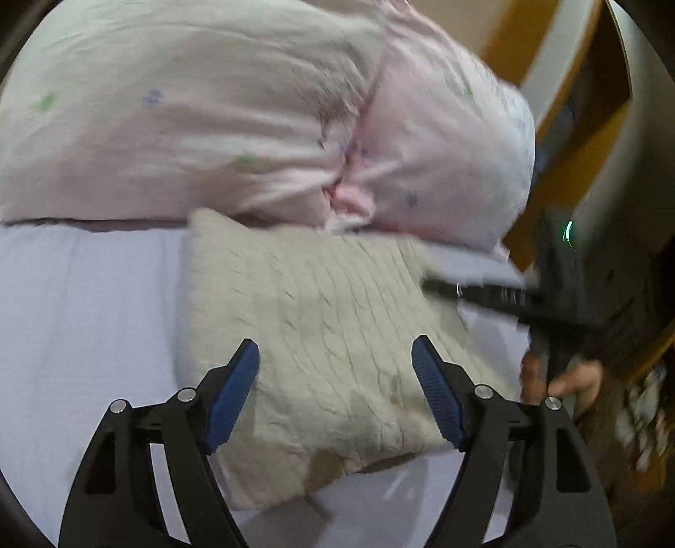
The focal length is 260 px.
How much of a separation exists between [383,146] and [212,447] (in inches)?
12.97

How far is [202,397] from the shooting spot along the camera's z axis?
0.237 feet

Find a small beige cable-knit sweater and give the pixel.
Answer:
[320, 337]

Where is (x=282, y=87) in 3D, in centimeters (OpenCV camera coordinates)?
(-4.6, -17.3, 18.1)

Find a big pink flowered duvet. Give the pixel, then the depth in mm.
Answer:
(211,118), 166 mm

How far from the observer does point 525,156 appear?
31.7cm

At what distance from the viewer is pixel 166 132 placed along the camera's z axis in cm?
15.2

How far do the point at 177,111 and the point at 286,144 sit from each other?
0.355 feet

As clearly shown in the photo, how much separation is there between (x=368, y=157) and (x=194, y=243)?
0.230 metres

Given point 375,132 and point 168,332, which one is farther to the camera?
point 375,132

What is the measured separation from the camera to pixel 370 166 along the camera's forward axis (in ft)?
0.968

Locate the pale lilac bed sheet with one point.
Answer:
(84, 320)

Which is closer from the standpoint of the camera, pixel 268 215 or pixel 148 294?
pixel 148 294

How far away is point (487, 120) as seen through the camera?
10.48 inches

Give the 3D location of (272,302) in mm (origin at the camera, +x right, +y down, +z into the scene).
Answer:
(-40, 12, 164)

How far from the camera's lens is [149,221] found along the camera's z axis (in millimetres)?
198

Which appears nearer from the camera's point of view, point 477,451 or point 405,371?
point 477,451

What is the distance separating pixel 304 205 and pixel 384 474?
0.256 metres

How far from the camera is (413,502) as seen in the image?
133mm

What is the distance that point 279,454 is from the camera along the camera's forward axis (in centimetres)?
10.5
